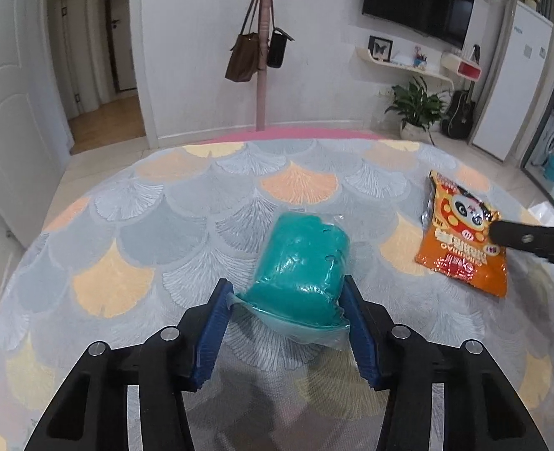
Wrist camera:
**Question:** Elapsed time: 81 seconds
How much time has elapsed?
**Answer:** 81 seconds have elapsed.

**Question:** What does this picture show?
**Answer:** A pair of black gripper fingers is positioned around a teal item in clear wrapping, with an orange packet lying nearby on a patterned surface in a room.

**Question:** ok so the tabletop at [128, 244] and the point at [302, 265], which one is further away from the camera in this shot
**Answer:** Of the tabletop at [128, 244] and the point at [302, 265], the more distant from the viewpoint is the tabletop.

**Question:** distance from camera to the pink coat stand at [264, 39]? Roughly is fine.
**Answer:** Along the camera's viewing axis, the pink coat stand at [264, 39] is 99 cm out.

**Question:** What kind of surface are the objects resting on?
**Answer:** A scallop-patterned tabletop or cloth

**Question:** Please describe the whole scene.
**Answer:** Black gripper fingers reach in from the bottom of the view toward a teal item in clear wrapping, which sits on a surface with a grey, peach and yellow scallop pattern. To the right lies an orange packet, with another dark gripper-like part at the right edge. Behind is a room with white walls, a pole with bags hanging from it, a potted plant and a small shelf.

